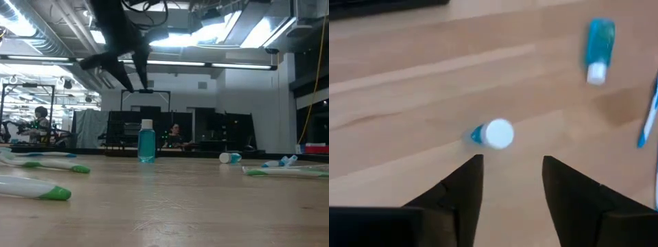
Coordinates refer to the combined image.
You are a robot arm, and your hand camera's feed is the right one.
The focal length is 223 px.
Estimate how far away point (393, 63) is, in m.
0.24
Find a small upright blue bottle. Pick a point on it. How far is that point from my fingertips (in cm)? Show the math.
Where the fingertips would meet: at (512, 164), depth ≈ 11.0 cm
Small upright blue bottle: at (492, 135), depth ≈ 16.9 cm
Forward = object depth - fingertip depth = 16.9 - 11.0 = 5.9 cm
Right of the fingertips ≈ -1.0 cm
Down from the fingertips ≈ -1.2 cm
Total distance = sqrt(forward^2 + right^2 + down^2) = sqrt(5.9^2 + (-1.0)^2 + (-1.2)^2) = 6.1 cm
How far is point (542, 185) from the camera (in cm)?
26.7
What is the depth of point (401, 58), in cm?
24.8
